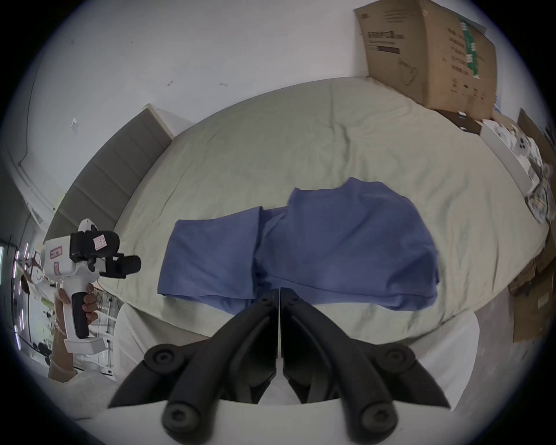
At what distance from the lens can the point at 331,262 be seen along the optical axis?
19.0 centimetres

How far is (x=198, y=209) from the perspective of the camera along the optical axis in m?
0.357

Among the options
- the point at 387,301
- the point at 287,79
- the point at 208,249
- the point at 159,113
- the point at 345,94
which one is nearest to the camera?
the point at 387,301

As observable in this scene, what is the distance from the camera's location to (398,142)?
0.280 meters

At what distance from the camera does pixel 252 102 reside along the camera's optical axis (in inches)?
29.47

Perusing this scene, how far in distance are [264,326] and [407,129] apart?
19.97 inches

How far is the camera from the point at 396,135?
0.294 meters

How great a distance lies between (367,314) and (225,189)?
14.16 inches

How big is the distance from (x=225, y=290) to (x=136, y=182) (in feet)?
3.291

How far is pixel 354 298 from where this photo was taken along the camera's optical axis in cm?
16.6

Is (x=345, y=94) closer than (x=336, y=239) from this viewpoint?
No

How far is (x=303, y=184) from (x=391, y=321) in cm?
25.5

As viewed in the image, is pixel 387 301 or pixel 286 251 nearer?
pixel 387 301

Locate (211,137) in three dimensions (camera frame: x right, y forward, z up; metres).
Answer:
(-0.285, 0.613, 0.369)

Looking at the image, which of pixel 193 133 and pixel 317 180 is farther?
pixel 193 133

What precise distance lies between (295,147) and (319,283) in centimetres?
31.1

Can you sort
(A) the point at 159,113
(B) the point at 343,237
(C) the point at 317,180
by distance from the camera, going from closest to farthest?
(B) the point at 343,237
(C) the point at 317,180
(A) the point at 159,113

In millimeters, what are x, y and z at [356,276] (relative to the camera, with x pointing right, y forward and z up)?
(91, 172, -63)

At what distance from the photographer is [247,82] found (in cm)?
77.9

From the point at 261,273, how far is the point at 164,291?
0.639ft

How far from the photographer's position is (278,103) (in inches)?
23.78

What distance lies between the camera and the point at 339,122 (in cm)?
37.8

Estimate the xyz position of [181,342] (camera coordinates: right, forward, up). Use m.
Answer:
(-0.170, 0.207, -0.210)
